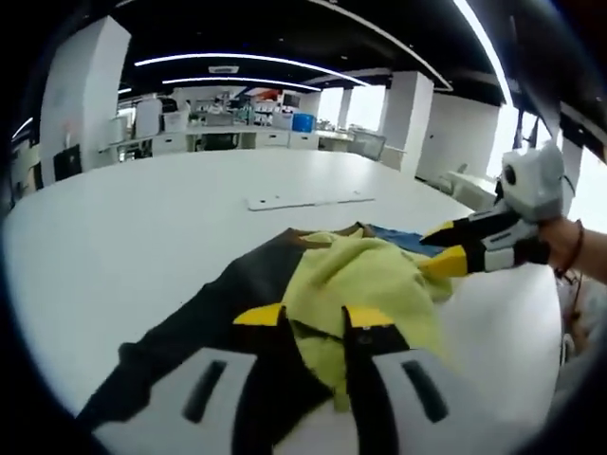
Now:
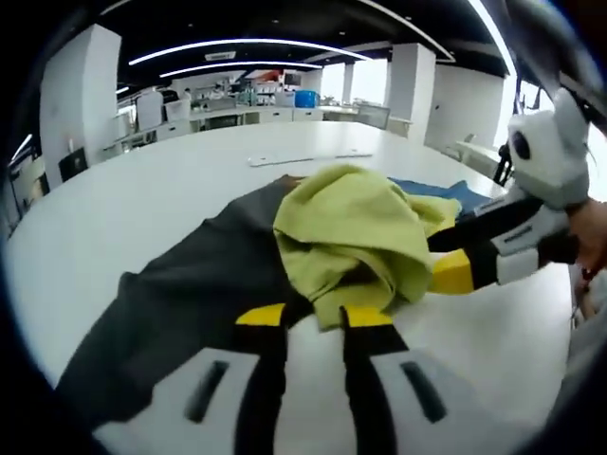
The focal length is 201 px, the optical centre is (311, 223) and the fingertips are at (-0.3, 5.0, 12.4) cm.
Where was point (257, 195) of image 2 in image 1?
[260, 255]
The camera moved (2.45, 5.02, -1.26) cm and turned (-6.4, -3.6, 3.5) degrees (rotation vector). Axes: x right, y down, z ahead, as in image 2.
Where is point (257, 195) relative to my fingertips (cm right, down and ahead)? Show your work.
In image 1: (260, 255)
Lens distortion: small
Corrected for the turn = (260, 255) rotated by (6.4, 3.6, -3.5) degrees = (275, 235)
Shift in y = 235 - 195 = 40 px
Pixels from centre = 235 - 223 = 12 px
Depth = (focal length * move down - pixels from centre * move ahead) / shift = (201 * 5.02 - 12 * (-1.26)) / 40 = (1009.02 - (-15.12)) / 40 = 1024.14 / 40 = 25.6 cm
Right of the camera ~ -7.1 cm
Down from the camera ~ -3.6 cm
From the fingertips = (right, down, depth) - fingertips = (-7.1, -3.6, 25.6) - (-0.3, 5.0, 12.4) = (-6.8, -8.6, 13.2) cm
If I closed now, would that point be between the fingertips? no
